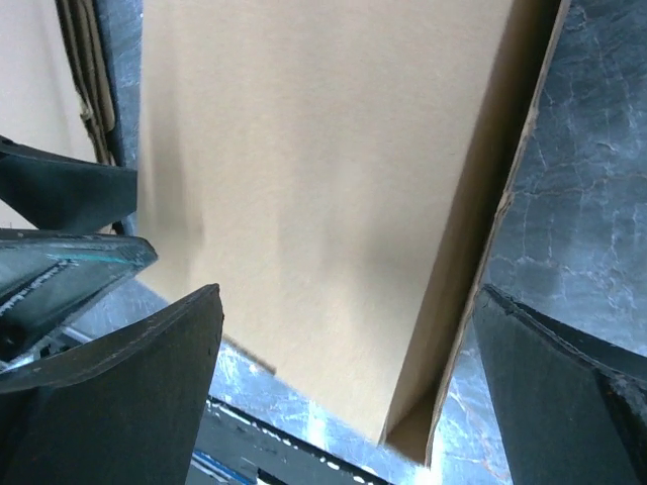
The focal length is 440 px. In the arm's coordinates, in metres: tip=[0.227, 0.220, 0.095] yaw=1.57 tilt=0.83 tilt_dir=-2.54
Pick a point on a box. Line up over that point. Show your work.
Box: pixel (334, 111)
Spot straight below the gripper: (378, 276)
Gap right in the image: about -0.019 m
Gap up in the image: about 0.062 m
Image right, in the arm's axes = (cos(yaw), sin(yaw)) = (cos(1.57), sin(1.57)) = (0.001, 1.000)
Image up, in the arm's axes = (-sin(yaw), cos(yaw)) = (-1.000, 0.001)
Move = gap right * image right + gap up * image up = -0.019 * (0.001, 1.000) + 0.062 * (-1.000, 0.001) = (-0.062, -0.019) m
New position = tip + move = (0.227, 0.220) + (-0.062, -0.019) = (0.165, 0.201) m
Distance to move = sqrt((-0.062)^2 + (-0.019)^2) = 0.065 m
Lined up already (within 0.02 m)? 0.065 >= 0.02, so no
